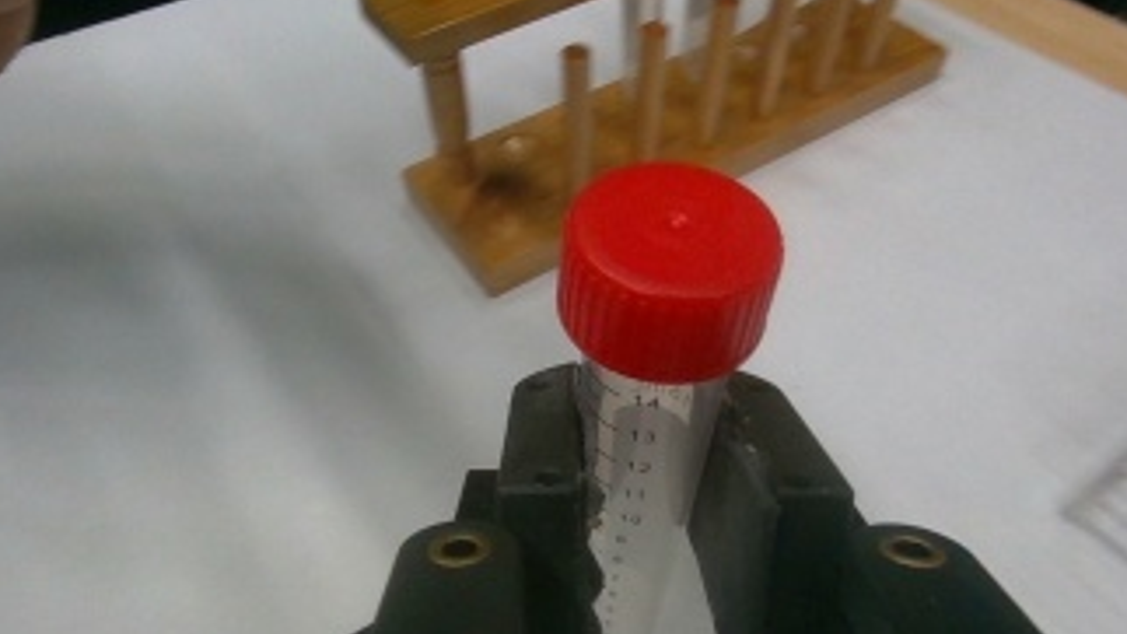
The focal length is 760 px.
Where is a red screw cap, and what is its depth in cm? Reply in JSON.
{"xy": [673, 243], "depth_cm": 6.3}
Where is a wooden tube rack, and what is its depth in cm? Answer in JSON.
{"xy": [827, 61], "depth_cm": 30.5}
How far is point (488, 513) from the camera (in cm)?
8.9
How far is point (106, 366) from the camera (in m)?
0.262
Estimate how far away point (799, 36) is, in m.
0.340
